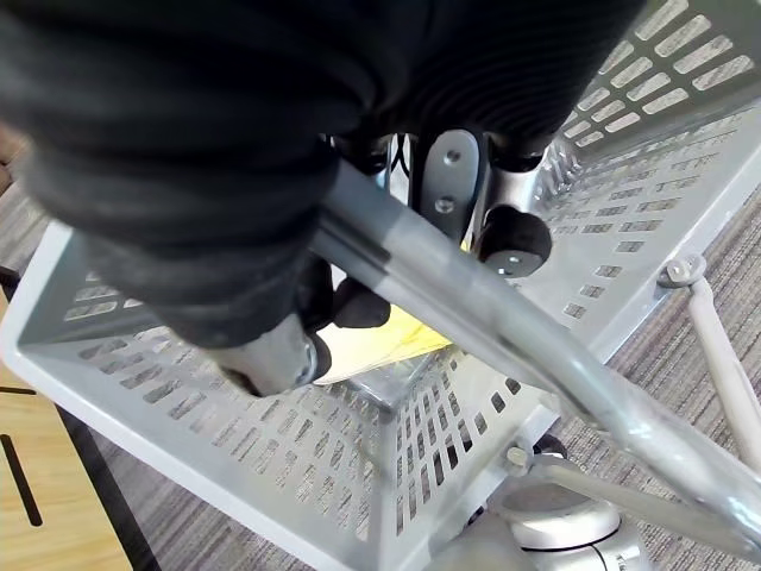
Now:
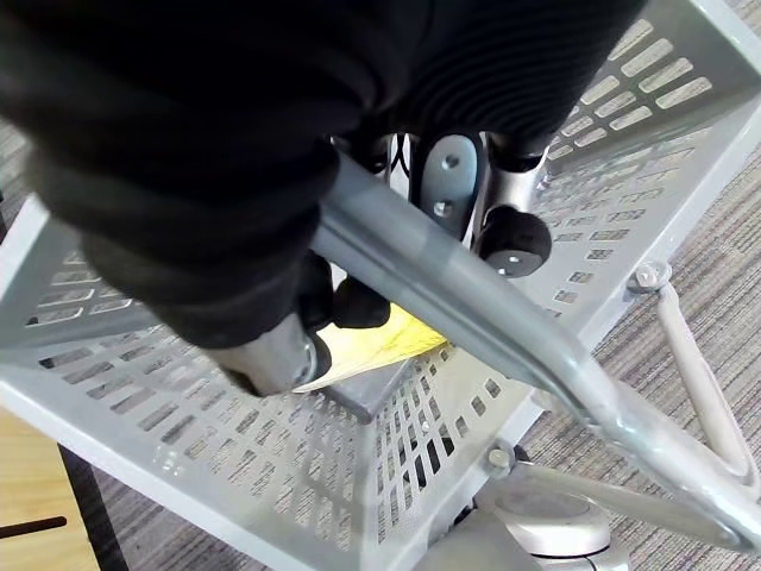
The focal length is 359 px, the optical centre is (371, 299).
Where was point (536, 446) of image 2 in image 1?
[571, 433]
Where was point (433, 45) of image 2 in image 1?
on the gripper
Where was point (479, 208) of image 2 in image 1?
on the gripper
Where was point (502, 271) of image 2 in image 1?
on the gripper
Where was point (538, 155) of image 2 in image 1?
on the gripper
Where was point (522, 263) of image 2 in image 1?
on the gripper
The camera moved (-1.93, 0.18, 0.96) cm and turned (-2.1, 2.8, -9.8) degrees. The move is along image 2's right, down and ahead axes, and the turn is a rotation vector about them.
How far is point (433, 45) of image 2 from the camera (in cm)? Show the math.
Match in image 1: it moves with the camera, so can't triangulate
Estimated depth ≈ 5.7 cm
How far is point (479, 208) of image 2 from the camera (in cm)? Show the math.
Match in image 1: it moves with the camera, so can't triangulate
Estimated depth ≈ 11.4 cm
